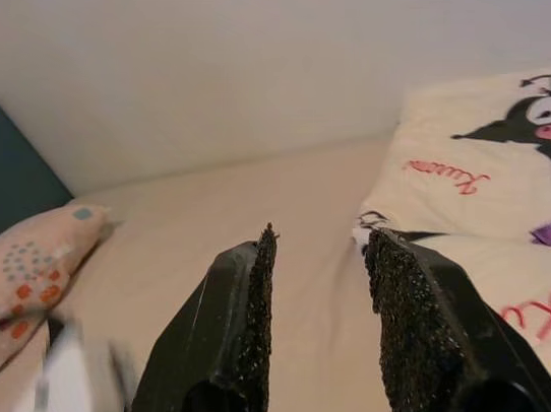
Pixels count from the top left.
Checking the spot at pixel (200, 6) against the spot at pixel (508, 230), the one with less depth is the spot at pixel (508, 230).
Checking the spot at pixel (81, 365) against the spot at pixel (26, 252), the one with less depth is the spot at pixel (81, 365).
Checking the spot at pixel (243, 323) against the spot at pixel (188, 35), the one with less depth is the spot at pixel (243, 323).
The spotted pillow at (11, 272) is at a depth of 0.878 m.
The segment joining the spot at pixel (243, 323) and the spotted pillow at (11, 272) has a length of 0.989 m.
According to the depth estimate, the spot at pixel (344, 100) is 0.907 m from the camera.
